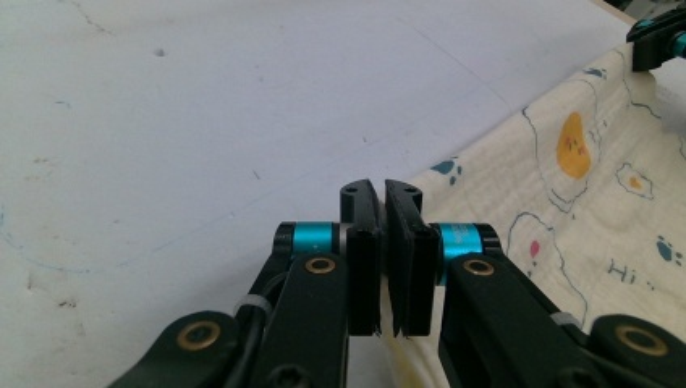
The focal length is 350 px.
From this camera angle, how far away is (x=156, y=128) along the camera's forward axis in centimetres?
17.0

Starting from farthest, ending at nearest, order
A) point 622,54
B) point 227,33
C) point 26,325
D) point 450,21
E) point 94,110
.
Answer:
point 450,21 > point 622,54 > point 227,33 > point 94,110 > point 26,325

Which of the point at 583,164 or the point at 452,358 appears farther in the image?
the point at 583,164

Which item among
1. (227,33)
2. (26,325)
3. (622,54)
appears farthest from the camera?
(622,54)

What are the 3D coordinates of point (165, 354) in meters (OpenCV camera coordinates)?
(-0.026, 0.024, 0.051)

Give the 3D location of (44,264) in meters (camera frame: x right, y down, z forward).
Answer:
(-0.106, 0.025, 0.123)

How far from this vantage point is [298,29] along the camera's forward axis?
251 mm

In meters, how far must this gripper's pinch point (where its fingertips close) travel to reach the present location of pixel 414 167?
0.091

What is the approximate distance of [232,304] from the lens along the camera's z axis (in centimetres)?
13.0

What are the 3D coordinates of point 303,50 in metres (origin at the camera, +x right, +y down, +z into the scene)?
(-0.027, -0.097, 0.236)

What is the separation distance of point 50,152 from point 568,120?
29.0 centimetres

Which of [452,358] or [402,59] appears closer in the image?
[452,358]

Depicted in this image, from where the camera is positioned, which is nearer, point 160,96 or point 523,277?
point 523,277

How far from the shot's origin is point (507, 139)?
8.01 inches

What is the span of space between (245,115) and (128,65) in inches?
2.77

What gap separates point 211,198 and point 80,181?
5.3cm

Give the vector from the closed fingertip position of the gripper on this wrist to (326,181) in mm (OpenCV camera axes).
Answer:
(-18, -14, 61)

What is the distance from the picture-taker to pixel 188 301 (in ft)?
0.418

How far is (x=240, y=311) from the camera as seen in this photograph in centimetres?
6.5

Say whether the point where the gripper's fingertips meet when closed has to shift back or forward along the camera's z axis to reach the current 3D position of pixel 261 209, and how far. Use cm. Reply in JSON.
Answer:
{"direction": "forward", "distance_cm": 4.4}

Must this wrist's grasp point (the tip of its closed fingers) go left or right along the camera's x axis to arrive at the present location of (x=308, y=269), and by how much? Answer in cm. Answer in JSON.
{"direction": "left", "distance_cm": 1.7}

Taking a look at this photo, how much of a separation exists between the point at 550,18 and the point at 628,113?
0.589 ft

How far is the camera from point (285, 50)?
231 millimetres

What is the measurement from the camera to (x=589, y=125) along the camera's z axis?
0.799 feet

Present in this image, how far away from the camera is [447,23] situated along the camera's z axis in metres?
0.315

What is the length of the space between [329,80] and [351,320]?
17.5 centimetres

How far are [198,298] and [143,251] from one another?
0.029 m
